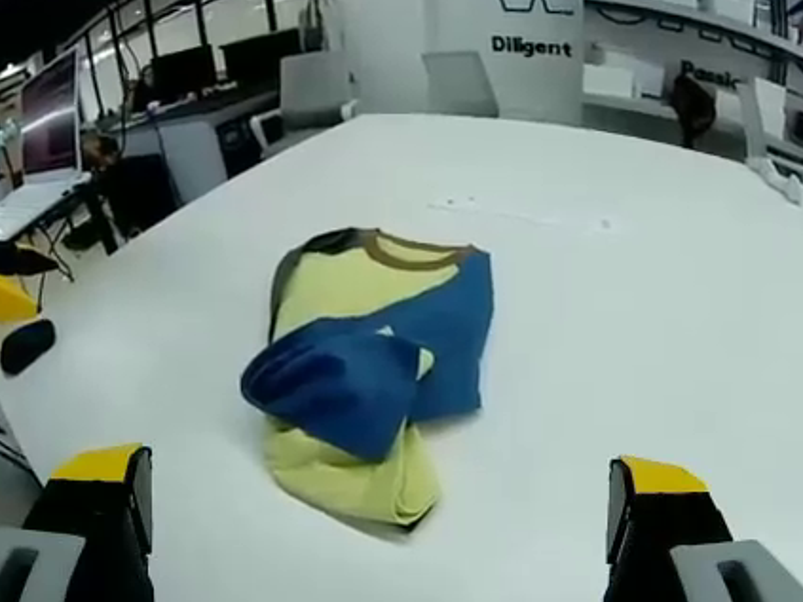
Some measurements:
depth from camera for the garment at (378, 314) Answer: 356 millimeters.
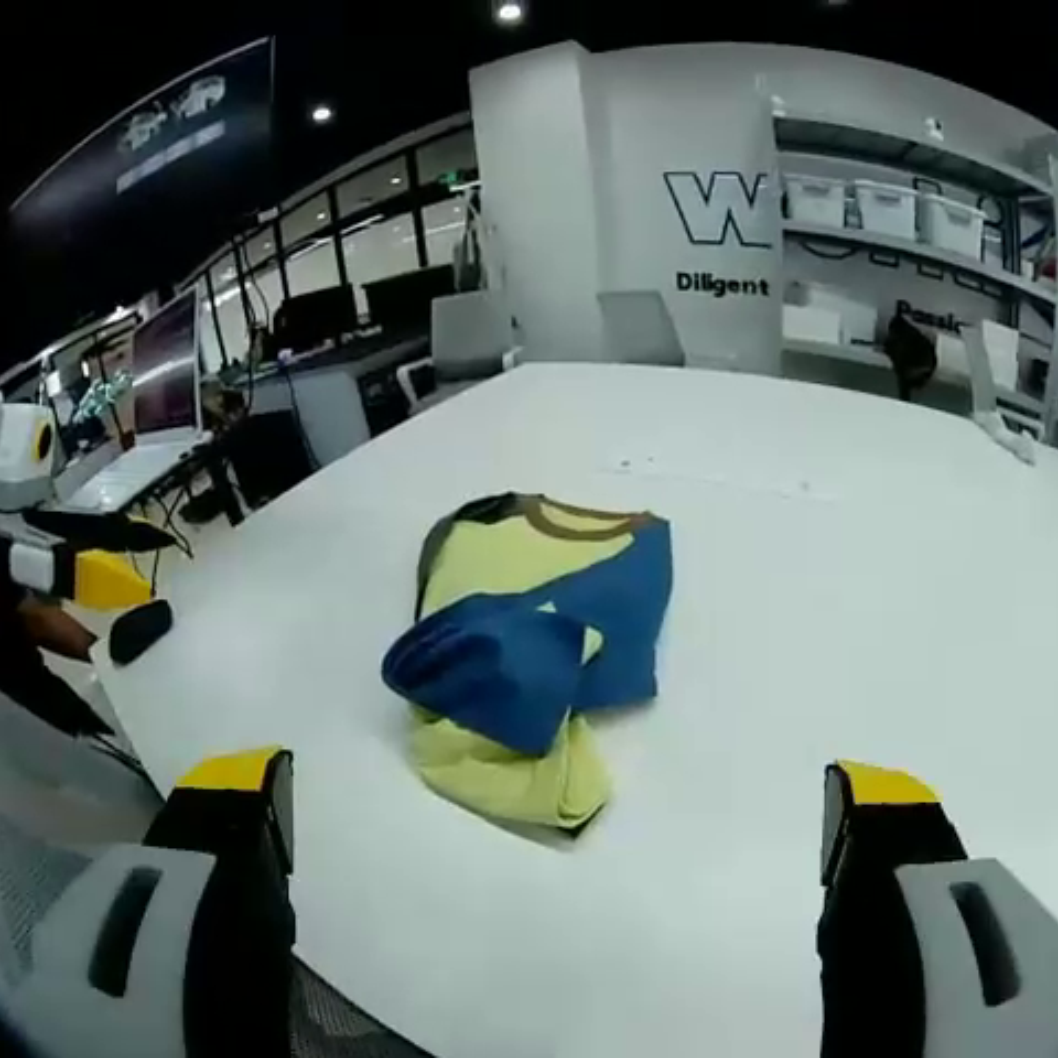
depth from camera for the garment at (516, 750) Answer: 241 millimeters.
